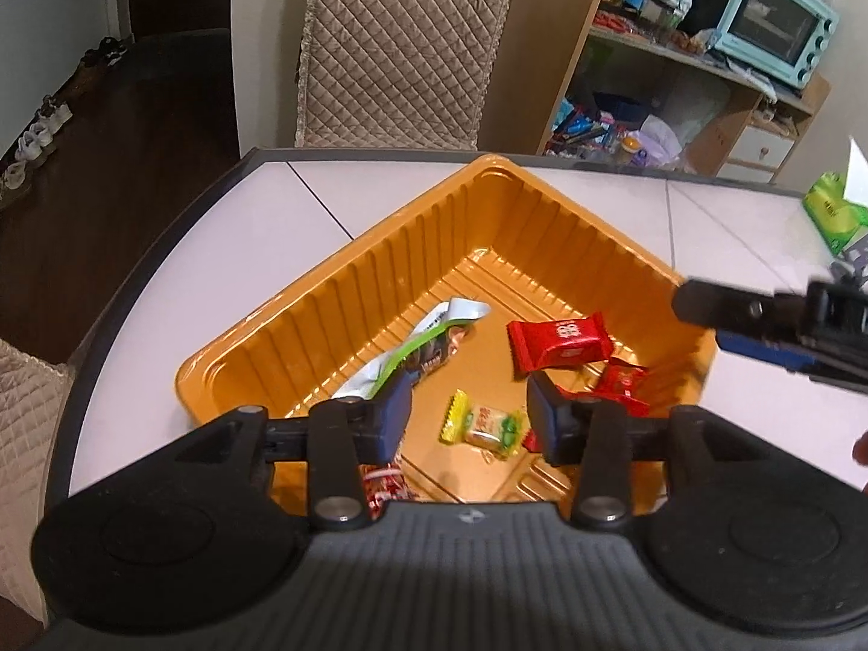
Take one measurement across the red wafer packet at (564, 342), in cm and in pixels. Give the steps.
True span ~ 6.9 cm
Edges: (510, 352), (609, 335)
Span in the image = sqrt((609 - 510)**2 + (352 - 335)**2) = 100 px
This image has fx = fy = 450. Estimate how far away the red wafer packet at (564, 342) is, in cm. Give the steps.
Depth = focal length * true span / span in the image = 450 * 6.9 / 100 = 31.1 cm
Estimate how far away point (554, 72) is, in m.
0.884
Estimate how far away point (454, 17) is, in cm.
85.8
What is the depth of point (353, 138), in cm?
101.2
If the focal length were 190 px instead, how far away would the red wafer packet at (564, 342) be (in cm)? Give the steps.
Depth = focal length * true span / span in the image = 190 * 6.9 / 100 = 13.1 cm
